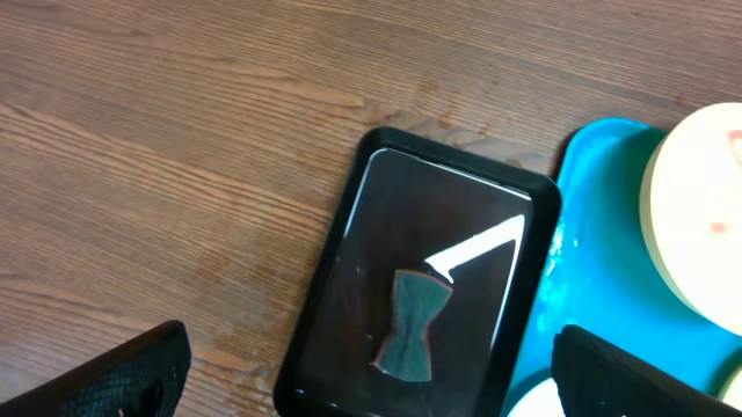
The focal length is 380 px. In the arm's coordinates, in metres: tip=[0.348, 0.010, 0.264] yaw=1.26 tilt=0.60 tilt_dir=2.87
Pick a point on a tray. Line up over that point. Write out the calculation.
Tray: at (604, 293)
Where the gripper would land: (377, 284)
Error right in the picture ~ 0.214 m
Error up in the picture ~ -0.006 m
Picture right, in the arm's axes = (cos(yaw), sin(yaw)) = (cos(1.26), sin(1.26)) = (0.306, 0.952)
Picture up, in the arm's axes = (-sin(yaw), cos(yaw)) = (-0.952, 0.306)
Move = error right * picture right + error up * picture up = 0.214 * (0.306, 0.952) + (-0.006) * (-0.952, 0.306) = (0.071, 0.202) m
Target = tip + move = (0.348, 0.010) + (0.071, 0.202) = (0.419, 0.212) m
Length of the move = sqrt(0.071**2 + 0.202**2) = 0.214 m
Already lined up (within 0.02 m)? 0.214 >= 0.02, so no
